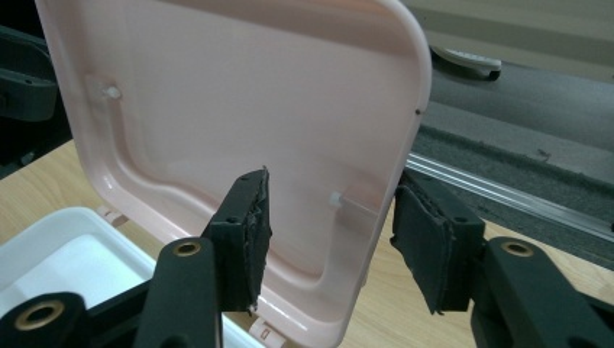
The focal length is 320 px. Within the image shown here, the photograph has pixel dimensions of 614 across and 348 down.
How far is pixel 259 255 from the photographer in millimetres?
86

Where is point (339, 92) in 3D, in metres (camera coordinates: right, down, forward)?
(0.012, -0.029, 0.109)

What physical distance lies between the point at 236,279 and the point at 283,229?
0.095 metres

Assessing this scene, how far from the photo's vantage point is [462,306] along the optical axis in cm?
7.7

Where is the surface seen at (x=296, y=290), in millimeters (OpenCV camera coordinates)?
(-5, 62, 169)

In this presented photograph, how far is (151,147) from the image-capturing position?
0.210 meters

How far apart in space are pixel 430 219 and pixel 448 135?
4.664ft

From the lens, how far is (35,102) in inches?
6.45

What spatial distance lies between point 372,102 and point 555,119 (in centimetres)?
172.4

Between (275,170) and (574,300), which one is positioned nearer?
(574,300)

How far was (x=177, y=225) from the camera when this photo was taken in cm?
20.7

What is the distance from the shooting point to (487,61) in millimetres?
1618

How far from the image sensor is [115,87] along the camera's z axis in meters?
0.201

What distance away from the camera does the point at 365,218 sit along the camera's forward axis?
0.121 m

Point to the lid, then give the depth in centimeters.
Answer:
(239, 93), 15.4 centimeters

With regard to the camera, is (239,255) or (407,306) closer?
(239,255)

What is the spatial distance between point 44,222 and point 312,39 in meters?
0.229

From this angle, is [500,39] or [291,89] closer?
[291,89]
